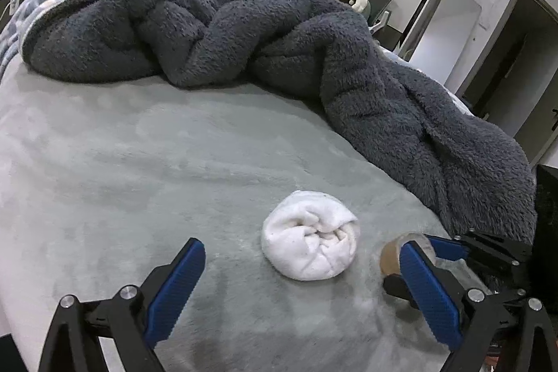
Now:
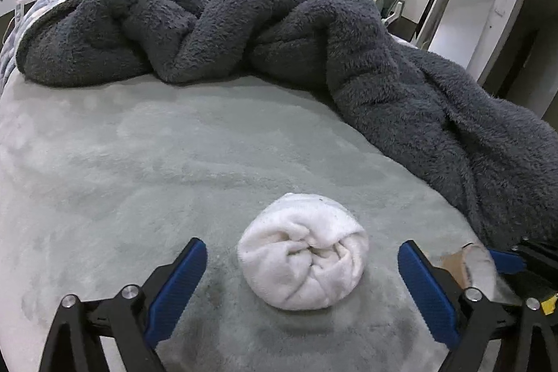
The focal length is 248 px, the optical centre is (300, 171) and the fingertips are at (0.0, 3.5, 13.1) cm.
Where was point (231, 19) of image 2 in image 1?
[241, 33]
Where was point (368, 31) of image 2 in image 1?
[361, 53]
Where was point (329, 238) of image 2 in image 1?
[333, 225]
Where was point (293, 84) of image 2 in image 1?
[289, 94]
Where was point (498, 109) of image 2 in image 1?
[469, 126]
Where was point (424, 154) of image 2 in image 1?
[403, 162]
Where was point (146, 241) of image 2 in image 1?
[181, 230]
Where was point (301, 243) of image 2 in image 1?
[312, 228]
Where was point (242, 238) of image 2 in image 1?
[268, 224]
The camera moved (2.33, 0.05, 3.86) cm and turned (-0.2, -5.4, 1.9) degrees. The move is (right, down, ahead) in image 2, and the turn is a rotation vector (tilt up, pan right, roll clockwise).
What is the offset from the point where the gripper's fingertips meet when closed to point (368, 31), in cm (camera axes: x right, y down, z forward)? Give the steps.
In image 1: (361, 53)
Lens distortion: too large to triangulate
Depth by eye: about 23.1 cm
Right of the camera: about 7.4 cm
Down from the camera: about -15.3 cm
Offset = (right, down, depth) - fingertips = (7.4, -15.3, 23.1) - (0.0, 3.5, 13.1) = (7.4, -18.8, 10.0) cm
Between the fingers? no
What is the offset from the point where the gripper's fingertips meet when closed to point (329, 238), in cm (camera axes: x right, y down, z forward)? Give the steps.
In image 1: (333, 225)
Lens distortion: small
Corrected for the turn = (333, 225) rotated by (0.2, 5.4, -1.9) degrees = (359, 224)
Parallax in x = 359 - 329 = 30 px
Pixels from centre = 359 - 300 = 59 px
Depth = (focal length * move right - pixels from centre * move ahead) / parallax = (248 * 2.33 - 59 * 3.86) / 30 = (577.84 - 227.74) / 30 = 350.1 / 30 = 11.7 cm
Right of the camera = (x - centre x) * depth / focal length = (329 - 300) * 11.7 / 248 = 1.4 cm
Down from the camera = (y - centre y) * depth / focal length = (238 - 171) * 11.7 / 248 = 3.2 cm
Offset = (right, down, depth) - fingertips = (1.4, 3.2, 11.7) - (0.0, 3.5, 13.1) = (1.4, -0.3, -1.4) cm
Between the fingers? yes
